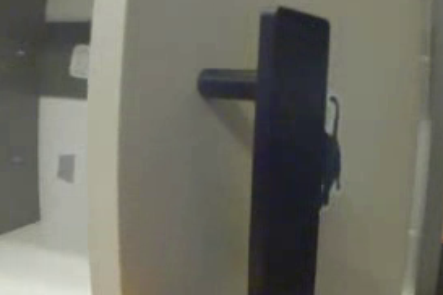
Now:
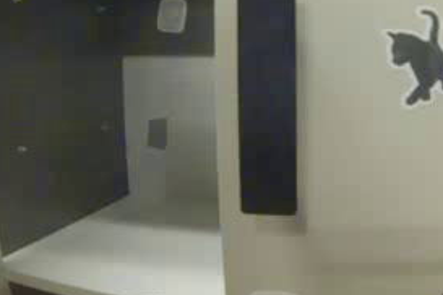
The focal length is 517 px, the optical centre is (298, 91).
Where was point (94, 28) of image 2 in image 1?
[13, 70]
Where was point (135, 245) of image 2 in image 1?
[44, 266]
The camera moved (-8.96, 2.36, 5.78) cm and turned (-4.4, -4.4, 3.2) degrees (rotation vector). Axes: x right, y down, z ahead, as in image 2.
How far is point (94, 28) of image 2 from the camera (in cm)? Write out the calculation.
In image 1: (13, 70)
Lens distortion: too large to triangulate
Depth by eye ≈ 55.5 cm
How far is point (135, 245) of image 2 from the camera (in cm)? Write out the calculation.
In image 1: (44, 266)
Lens distortion: too large to triangulate
Depth by eye ≈ 46.8 cm
